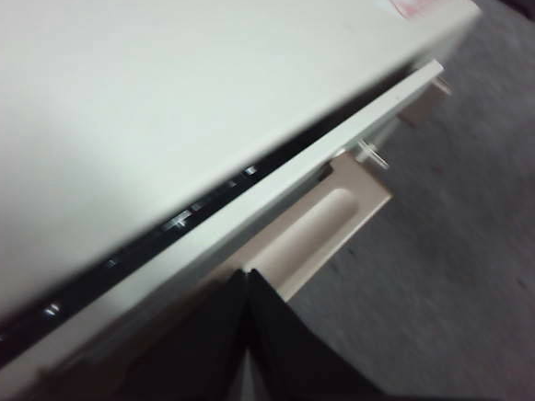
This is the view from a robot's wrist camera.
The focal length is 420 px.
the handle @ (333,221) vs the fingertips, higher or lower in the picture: higher
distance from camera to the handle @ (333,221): 14.0 centimeters
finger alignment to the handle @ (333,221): 2.8 centimeters right, then 0.9 centimeters up
